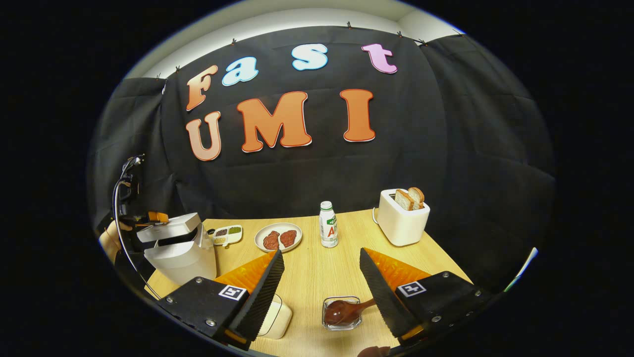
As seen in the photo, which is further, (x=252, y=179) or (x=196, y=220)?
(x=252, y=179)

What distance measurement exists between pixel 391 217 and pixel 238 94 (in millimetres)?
946

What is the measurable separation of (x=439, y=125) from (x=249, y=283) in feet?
3.39

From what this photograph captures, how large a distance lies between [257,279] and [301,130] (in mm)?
715

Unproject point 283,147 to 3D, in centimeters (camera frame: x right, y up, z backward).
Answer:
(-16.9, 19.0, -73.8)

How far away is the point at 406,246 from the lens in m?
0.44

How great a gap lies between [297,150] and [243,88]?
1.637ft

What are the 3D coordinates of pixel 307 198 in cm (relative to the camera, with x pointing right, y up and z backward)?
(-5.7, -10.1, -83.1)

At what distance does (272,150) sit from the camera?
2.438ft

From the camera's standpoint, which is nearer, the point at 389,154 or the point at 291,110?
the point at 291,110

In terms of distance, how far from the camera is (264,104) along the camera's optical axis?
2.166 ft

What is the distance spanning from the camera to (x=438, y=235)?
709 millimetres

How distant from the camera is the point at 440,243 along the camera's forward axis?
0.68 m

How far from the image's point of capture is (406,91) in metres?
0.61

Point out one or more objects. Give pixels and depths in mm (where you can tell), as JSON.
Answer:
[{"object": "cable", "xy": [116, 208]}, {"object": "small glass dish", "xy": [349, 327]}, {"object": "white toaster", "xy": [403, 220], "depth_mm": 410}, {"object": "white bottle", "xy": [328, 225], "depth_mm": 489}, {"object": "wooden table", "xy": [317, 277], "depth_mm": 383}, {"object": "cream holder", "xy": [277, 317]}]

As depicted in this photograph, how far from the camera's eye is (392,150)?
0.73 meters

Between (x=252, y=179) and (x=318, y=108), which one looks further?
(x=252, y=179)

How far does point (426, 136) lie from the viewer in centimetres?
68.7
